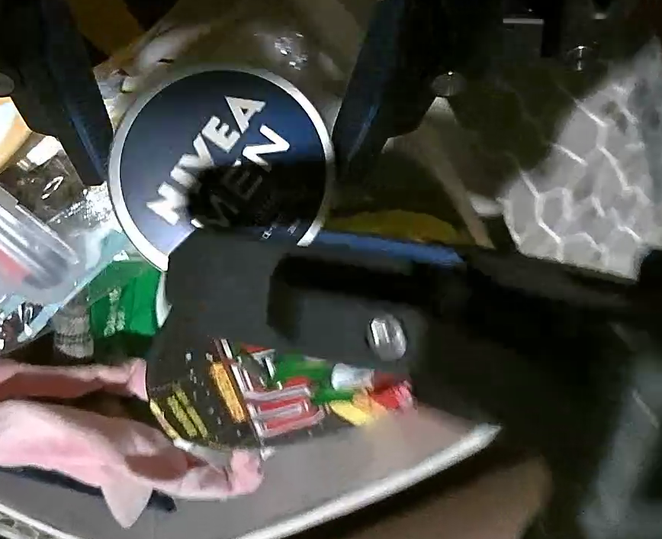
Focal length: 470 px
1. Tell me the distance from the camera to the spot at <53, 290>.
154 millimeters
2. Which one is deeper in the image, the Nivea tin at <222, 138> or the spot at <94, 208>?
the spot at <94, 208>
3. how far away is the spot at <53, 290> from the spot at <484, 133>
231 millimeters
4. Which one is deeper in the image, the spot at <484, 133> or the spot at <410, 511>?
the spot at <410, 511>
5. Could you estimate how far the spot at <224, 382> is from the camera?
200 millimeters
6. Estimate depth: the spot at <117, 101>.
139 millimeters
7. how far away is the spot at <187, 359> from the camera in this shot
182 millimeters
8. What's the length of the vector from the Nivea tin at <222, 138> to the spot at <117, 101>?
61 millimeters
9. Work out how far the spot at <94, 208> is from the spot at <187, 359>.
71 millimeters
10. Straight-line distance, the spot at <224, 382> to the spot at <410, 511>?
653 millimeters
